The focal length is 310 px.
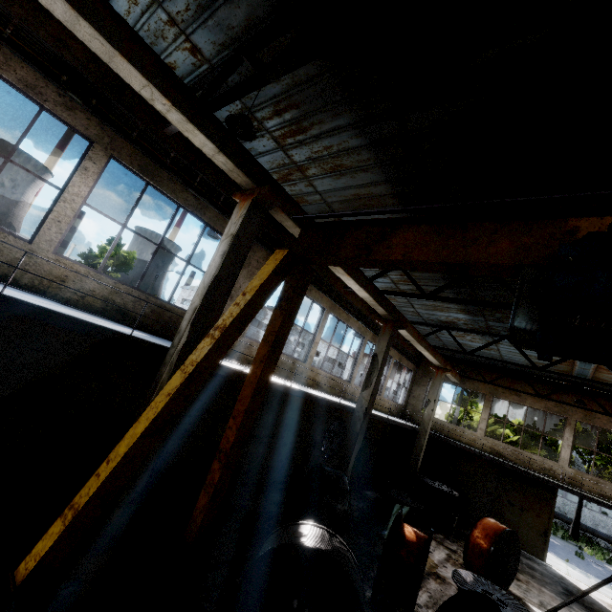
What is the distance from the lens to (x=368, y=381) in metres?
12.0

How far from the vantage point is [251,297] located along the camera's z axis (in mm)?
4977

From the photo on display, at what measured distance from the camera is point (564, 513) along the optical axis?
31.6 m

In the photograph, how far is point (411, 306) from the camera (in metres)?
15.4

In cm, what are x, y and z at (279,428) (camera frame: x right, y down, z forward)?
(-109, 508, 1265)

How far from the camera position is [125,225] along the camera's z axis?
7.55 metres

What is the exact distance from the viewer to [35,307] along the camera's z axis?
4.55m

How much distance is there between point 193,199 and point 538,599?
18.4m

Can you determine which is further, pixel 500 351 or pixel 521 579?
pixel 500 351

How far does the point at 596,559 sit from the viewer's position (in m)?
23.0

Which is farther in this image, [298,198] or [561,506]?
[561,506]

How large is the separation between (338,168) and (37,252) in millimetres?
6962

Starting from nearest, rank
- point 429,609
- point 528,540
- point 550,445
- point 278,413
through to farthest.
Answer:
point 429,609, point 278,413, point 528,540, point 550,445

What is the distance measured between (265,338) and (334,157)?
15.6 feet

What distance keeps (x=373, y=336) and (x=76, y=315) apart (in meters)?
14.5

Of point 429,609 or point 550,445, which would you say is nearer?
point 429,609

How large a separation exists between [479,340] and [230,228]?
51.0 feet

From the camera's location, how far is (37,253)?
6.36 meters

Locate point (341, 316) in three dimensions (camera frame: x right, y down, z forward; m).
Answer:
(1.74, 0.49, 14.88)

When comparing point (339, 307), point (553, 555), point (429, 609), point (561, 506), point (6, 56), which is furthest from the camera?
point (561, 506)

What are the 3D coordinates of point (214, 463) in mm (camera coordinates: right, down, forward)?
(-1767, 3044, 5922)

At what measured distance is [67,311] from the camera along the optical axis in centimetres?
541

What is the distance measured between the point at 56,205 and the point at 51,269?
53.7 inches
